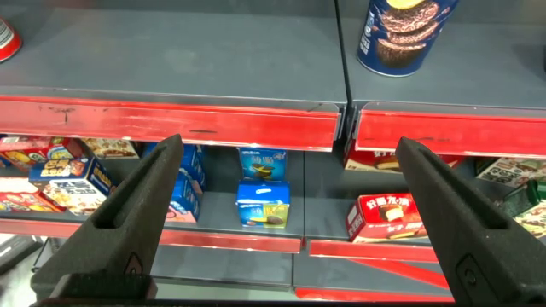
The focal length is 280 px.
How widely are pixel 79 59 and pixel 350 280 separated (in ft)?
2.877

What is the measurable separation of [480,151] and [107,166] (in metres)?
0.692

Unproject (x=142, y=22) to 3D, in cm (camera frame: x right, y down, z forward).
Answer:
(-15.6, -15.5, 33.0)

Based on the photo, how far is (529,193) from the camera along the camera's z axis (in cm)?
49.6

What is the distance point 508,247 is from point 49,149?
73.7 centimetres

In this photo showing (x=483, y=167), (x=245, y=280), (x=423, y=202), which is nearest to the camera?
(x=423, y=202)

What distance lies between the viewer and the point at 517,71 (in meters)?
0.295

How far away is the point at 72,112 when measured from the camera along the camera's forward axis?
271mm

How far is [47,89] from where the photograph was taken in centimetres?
26.8

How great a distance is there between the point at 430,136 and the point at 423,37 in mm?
96

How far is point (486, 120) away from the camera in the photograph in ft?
0.887

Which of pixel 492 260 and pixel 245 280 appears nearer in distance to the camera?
pixel 492 260

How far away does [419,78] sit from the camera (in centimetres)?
29.5

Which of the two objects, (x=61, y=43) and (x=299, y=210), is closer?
(x=61, y=43)

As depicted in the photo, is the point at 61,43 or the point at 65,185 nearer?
the point at 61,43

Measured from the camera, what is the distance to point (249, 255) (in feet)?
2.949

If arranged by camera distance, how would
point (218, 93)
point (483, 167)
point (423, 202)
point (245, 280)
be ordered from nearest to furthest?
point (423, 202)
point (218, 93)
point (483, 167)
point (245, 280)

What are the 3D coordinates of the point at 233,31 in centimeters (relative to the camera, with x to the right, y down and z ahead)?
(-4.7, -14.2, 32.7)

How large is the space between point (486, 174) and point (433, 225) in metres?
0.704

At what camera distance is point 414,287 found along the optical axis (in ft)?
2.806

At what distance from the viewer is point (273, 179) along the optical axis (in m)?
0.598

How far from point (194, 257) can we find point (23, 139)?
56.0cm

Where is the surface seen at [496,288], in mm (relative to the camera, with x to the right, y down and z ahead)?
(56, 34, 69)
